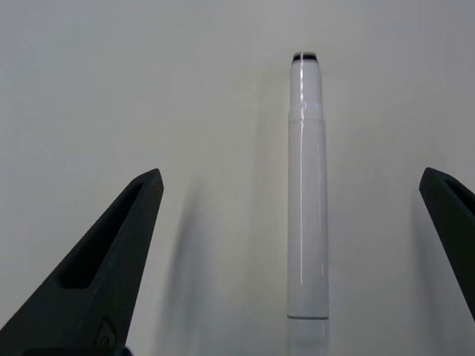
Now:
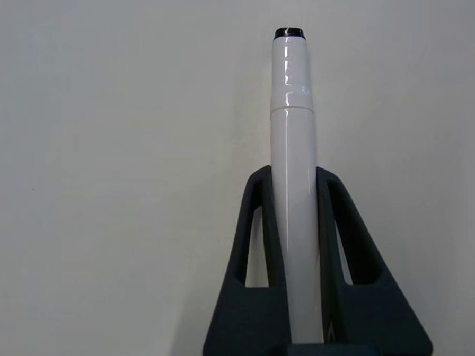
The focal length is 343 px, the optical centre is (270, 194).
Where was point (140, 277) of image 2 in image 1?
[171, 270]
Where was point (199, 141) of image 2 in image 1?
[211, 158]
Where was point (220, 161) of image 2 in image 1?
[230, 174]
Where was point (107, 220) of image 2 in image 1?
hidden
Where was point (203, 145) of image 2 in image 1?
[216, 161]
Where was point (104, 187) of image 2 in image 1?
hidden
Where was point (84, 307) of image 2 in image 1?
hidden
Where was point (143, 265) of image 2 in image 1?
[173, 261]
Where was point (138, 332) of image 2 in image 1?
[173, 314]
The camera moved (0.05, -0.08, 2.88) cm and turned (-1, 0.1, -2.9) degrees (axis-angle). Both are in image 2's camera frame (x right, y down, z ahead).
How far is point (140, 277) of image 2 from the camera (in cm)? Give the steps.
In image 1: (171, 270)
Lens distortion: small
Corrected for the turn = (171, 270) rotated by (1, -0.1, 2.9) degrees = (167, 259)
Disparity in x = 167 − 140 = 27 px
Pixels from centre = 167 − 270 = -103 px
Depth = (focal length × move right − pixels from centre × move ahead) / disparity = (343 × 0.05 − (-103) × 2.88) / 27 = (17.15 − (-296.64)) / 27 = 313.79 / 27 = 11.6 cm
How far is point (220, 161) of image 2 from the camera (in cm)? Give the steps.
In image 1: (230, 174)
Lens distortion: small
Corrected for the turn = (230, 174) rotated by (1, -0.1, 2.9) degrees = (231, 166)
Disparity in x = 231 − 220 = 11 px
Pixels from centre = 231 − 270 = -39 px
Depth = (focal length × move right − pixels from centre × move ahead) / disparity = (343 × 0.05 − (-39) × 2.88) / 11 = (17.15 − (-112.32)) / 11 = 129.47 / 11 = 11.8 cm
